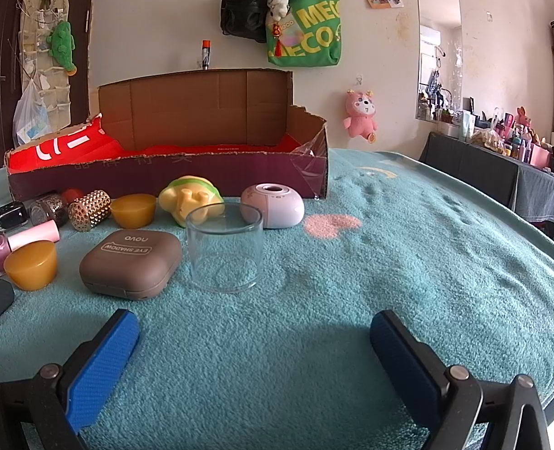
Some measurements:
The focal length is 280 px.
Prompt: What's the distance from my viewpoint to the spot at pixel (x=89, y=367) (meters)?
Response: 0.06

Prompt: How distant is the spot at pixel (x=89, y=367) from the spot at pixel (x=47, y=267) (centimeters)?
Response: 9

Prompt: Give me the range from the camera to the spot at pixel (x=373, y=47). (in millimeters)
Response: 1097

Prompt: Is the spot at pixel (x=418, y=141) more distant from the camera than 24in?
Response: Yes

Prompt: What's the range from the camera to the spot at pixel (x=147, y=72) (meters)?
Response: 1.13

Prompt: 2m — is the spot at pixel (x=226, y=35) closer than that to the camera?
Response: Yes

